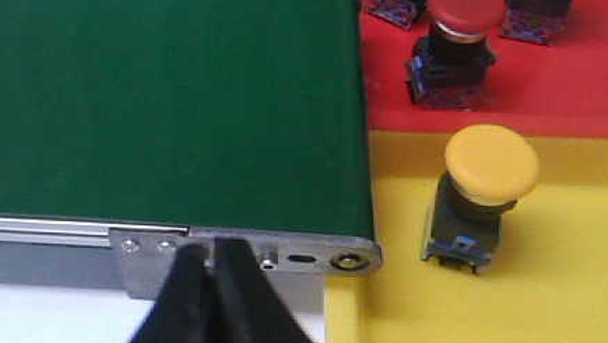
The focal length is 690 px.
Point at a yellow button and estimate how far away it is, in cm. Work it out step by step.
Pixel: (492, 163)
Edge pixels: (474, 127), (511, 200)
Apparent size = sqrt((511 - 474)^2 + (200 - 127)^2) = 82 px
Actual size: about 3.5 cm
Distance from the camera = focal length * actual size / apparent size = 690 * 3.5 / 82 = 29.5 cm
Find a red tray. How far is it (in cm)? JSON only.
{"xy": [589, 86], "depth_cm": 40.8}
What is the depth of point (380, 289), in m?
0.339
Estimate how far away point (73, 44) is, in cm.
35.6
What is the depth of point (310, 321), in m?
0.334
